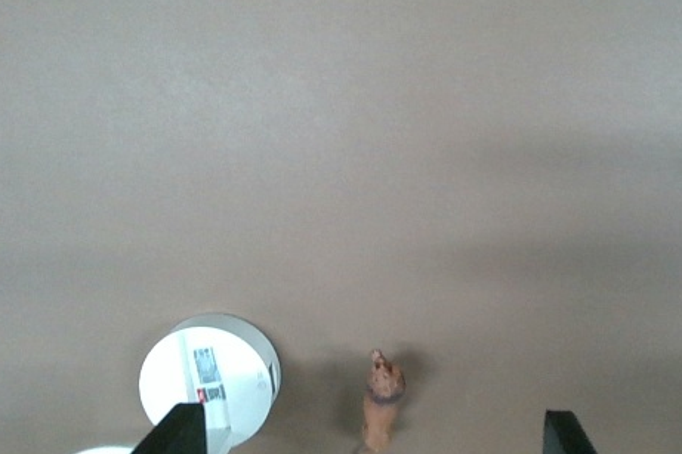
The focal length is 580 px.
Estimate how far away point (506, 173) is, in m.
0.509
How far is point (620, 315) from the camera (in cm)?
53.3
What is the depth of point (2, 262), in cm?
51.6
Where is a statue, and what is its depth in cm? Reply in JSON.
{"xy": [372, 441], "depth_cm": 50.1}
